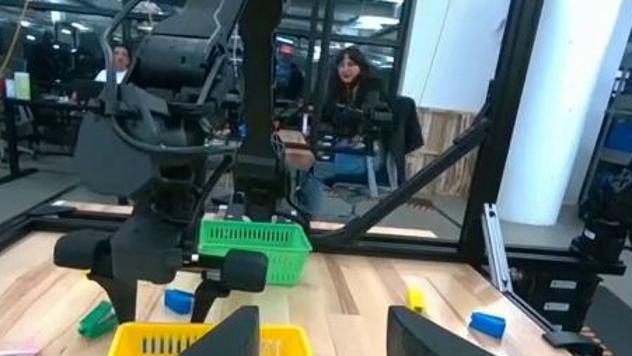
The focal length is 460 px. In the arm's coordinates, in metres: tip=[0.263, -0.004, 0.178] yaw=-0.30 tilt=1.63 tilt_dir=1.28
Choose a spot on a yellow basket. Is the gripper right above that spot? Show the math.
Yellow basket: at (149, 344)
Where the gripper would land: below the picture
Gap right in the picture ≈ -0.110 m
Gap up in the picture ≈ 0.233 m
Picture right, in the arm's axes = (cos(yaw), sin(yaw)) = (cos(-0.30), sin(-0.30)) = (0.955, -0.296)
Picture up, in the arm's axes = (-sin(yaw), cos(yaw)) = (0.296, 0.955)
Move = gap right · picture right + gap up · picture up = -0.110 · (0.955, -0.296) + 0.233 · (0.296, 0.955) = (-0.036, 0.255) m
Goal = tip + move = (0.263, -0.004) + (-0.036, 0.255) = (0.227, 0.251) m
Distance to move = √((-0.036)² + 0.255²) = 0.258 m
Lined up (within 0.02 m)? 0.258 ≥ 0.02, so no
